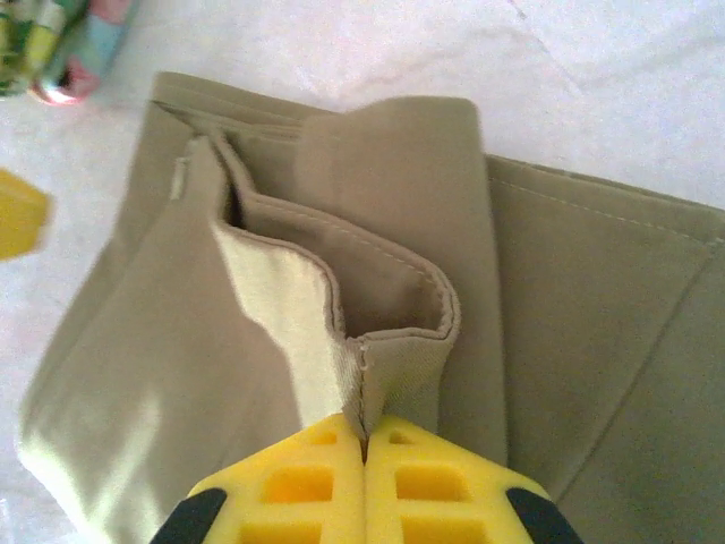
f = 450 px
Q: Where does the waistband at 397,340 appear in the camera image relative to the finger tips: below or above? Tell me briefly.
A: The waistband at 397,340 appears above the finger tips in the camera image.
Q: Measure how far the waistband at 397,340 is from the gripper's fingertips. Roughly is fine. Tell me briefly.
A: 23 millimeters away.
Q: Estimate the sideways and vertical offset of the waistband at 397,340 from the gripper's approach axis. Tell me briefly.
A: Move 6 millimeters to the right and 22 millimeters up.
